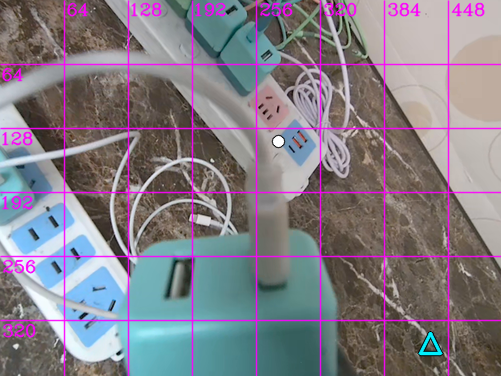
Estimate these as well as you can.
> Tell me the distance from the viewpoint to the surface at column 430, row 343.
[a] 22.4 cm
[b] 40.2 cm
[b] 40.2 cm
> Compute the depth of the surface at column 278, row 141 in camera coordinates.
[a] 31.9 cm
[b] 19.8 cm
[a] 31.9 cm
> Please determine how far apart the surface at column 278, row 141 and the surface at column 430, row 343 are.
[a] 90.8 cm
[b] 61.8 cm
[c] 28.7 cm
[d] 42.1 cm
[c] 28.7 cm
